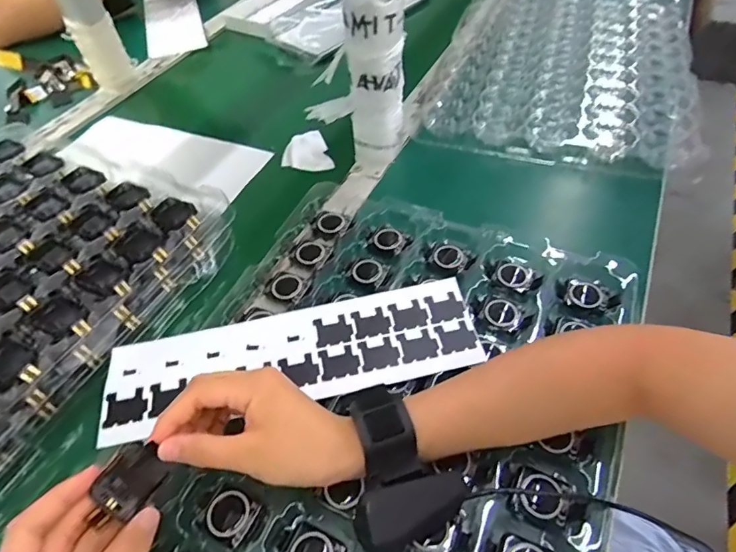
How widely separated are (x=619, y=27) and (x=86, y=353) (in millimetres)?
860

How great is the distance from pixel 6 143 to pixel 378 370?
520 mm

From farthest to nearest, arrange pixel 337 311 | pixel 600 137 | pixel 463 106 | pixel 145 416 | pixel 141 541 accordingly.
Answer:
pixel 463 106, pixel 600 137, pixel 337 311, pixel 145 416, pixel 141 541

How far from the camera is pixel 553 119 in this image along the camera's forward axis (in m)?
0.611

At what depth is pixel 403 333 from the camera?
40.6cm

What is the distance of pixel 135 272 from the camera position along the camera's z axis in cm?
43.6

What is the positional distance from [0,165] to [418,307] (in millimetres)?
502

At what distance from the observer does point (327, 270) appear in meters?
0.463

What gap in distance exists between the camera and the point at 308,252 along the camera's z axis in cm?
48.5

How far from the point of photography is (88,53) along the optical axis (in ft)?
2.245

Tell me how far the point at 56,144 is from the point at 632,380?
0.642 meters

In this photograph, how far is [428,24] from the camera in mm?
1195

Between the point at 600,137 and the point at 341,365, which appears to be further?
the point at 600,137

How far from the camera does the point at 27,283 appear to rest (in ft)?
1.427

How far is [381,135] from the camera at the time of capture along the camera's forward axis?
54.6 centimetres

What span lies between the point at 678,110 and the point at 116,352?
70.6cm

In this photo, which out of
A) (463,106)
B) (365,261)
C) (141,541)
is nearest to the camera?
(141,541)

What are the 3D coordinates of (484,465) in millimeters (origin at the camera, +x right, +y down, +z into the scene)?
(84, 137, 348)

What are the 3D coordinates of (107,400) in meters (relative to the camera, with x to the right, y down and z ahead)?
(-0.201, 0.096, 0.380)

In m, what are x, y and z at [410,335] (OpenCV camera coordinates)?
(0.036, 0.050, 0.406)

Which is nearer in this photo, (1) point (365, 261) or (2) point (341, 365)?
(2) point (341, 365)

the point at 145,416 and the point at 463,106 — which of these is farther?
the point at 463,106

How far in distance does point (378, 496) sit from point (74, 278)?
33.0 cm
